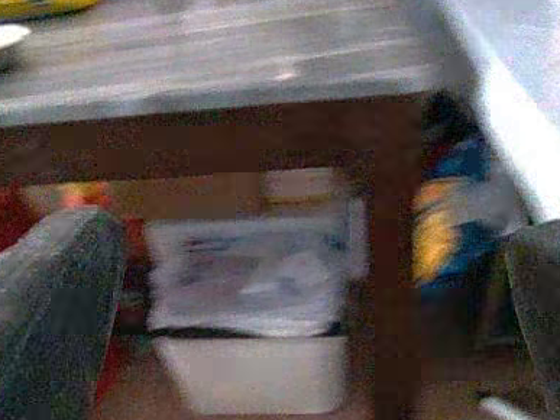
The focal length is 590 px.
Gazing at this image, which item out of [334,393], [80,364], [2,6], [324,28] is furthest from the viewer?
[334,393]

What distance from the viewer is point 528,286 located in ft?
0.310

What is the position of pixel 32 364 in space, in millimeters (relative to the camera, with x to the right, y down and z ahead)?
(-28, 18, 67)

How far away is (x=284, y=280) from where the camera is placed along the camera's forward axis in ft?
3.310

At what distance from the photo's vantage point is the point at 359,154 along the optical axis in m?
0.539

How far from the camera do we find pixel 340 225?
112.4 centimetres

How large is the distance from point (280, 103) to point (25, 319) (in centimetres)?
44.2

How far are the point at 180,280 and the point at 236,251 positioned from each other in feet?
0.389

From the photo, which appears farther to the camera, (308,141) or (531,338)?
(308,141)

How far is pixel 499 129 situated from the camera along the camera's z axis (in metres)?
0.453

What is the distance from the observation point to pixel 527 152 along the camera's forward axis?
0.388 meters

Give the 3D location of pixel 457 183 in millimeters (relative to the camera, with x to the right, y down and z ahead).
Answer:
(274, -41, 904)

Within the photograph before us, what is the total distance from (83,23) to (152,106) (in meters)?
0.369

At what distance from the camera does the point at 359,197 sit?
0.575 meters

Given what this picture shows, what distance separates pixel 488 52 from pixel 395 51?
0.261 ft

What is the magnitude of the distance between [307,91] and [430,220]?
0.445 metres

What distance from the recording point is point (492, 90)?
47.6 cm

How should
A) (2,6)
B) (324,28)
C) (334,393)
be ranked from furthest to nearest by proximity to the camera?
1. (334,393)
2. (2,6)
3. (324,28)

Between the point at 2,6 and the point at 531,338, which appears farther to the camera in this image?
the point at 2,6

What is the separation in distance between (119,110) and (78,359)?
45.5 centimetres

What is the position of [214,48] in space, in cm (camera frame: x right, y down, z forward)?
(-6.7, -16.6, 60.3)

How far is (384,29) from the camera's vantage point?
0.589m
